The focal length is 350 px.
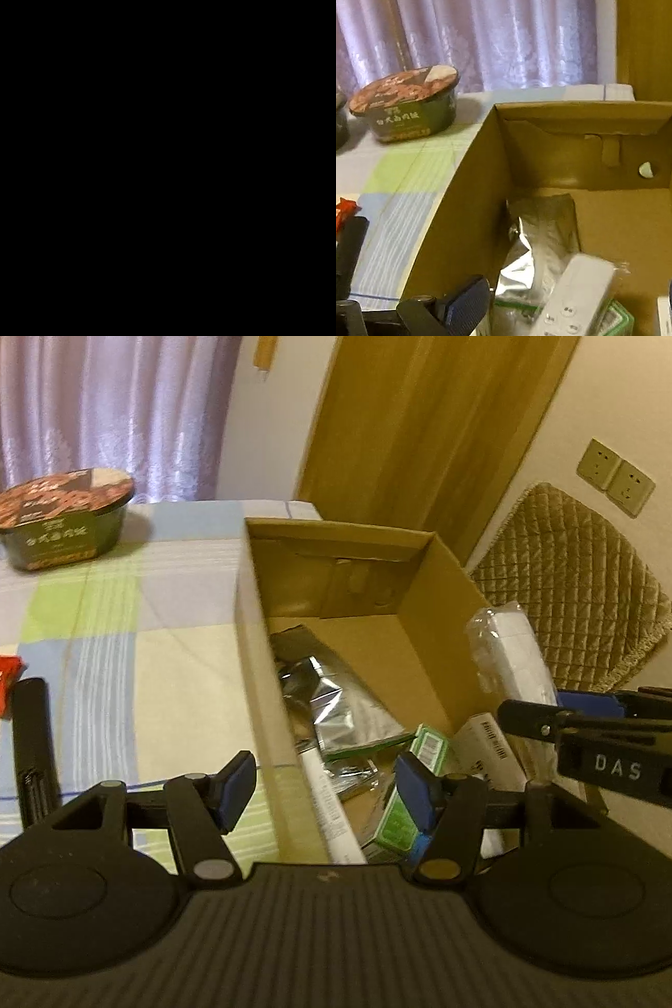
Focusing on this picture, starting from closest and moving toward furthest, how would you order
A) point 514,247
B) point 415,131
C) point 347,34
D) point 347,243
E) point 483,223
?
1. point 514,247
2. point 483,223
3. point 347,243
4. point 415,131
5. point 347,34

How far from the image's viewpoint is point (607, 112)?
1.188ft

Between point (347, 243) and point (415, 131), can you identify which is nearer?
point (347, 243)

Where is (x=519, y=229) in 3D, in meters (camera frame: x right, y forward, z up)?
(0.014, 0.332, -0.058)

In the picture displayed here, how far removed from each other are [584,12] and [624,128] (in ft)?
3.66

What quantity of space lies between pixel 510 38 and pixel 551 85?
282mm

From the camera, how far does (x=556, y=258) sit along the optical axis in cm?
30.3

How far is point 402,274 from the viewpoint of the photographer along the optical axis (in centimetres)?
40.0

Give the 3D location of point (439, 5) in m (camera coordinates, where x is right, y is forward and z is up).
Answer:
(-0.295, 1.383, 0.680)

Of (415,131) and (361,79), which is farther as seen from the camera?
(361,79)

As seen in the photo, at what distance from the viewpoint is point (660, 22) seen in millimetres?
541

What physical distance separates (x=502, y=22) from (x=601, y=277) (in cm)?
134.6

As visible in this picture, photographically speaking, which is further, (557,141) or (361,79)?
(361,79)

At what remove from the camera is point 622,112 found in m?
0.36

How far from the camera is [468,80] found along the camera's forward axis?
1.61m

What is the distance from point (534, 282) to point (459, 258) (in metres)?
0.07

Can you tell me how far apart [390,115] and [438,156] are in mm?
110

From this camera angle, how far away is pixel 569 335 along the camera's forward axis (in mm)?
237

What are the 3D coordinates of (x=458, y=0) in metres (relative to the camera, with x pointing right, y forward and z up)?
(-0.215, 1.373, 0.699)

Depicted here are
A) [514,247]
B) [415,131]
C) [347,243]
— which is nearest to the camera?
[514,247]

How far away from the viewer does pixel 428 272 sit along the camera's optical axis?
25.9 centimetres

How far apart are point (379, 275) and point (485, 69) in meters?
1.30

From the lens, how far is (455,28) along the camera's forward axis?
1.46 meters
